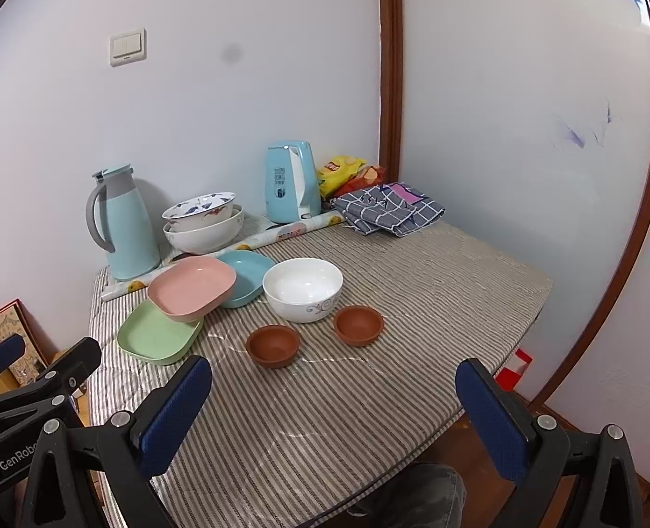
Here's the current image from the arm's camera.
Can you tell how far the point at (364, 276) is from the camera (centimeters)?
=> 54.3 cm
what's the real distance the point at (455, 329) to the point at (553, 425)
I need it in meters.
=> 0.393 m
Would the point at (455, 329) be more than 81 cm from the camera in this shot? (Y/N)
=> N
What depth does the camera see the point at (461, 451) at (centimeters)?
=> 76.3 cm
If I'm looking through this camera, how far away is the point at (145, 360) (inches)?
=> 13.3 in
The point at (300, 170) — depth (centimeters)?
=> 66.6 cm
